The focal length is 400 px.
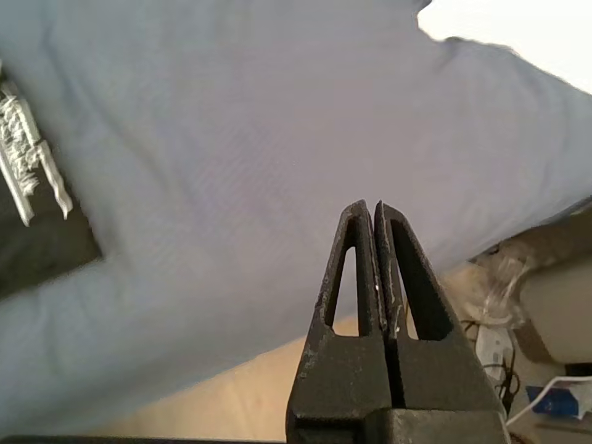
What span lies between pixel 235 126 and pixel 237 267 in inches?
6.25

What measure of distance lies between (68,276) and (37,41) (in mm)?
255

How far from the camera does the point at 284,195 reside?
432 mm

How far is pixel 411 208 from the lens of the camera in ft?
1.56

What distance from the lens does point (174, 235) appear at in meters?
0.39

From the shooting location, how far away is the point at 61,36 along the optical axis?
438 mm

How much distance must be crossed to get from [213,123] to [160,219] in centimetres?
12.3

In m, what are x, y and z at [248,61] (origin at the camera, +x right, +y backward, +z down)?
(-0.056, -0.489, -0.193)

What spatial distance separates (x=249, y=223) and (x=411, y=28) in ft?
1.22

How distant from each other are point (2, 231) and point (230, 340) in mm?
205

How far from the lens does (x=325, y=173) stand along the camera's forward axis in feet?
1.51

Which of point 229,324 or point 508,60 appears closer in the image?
point 229,324

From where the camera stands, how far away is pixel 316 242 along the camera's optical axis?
43.1 cm

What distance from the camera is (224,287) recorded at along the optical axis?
387mm

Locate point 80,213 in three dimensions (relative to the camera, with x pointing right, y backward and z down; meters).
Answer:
(-0.184, -0.360, -0.007)

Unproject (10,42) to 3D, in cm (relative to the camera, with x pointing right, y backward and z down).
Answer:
(-28.1, -42.2, -17.8)

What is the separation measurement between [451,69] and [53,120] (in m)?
0.48

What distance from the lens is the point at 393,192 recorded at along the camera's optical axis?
477 mm

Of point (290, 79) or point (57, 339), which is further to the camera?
point (290, 79)

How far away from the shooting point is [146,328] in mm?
357

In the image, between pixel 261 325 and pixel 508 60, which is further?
pixel 508 60
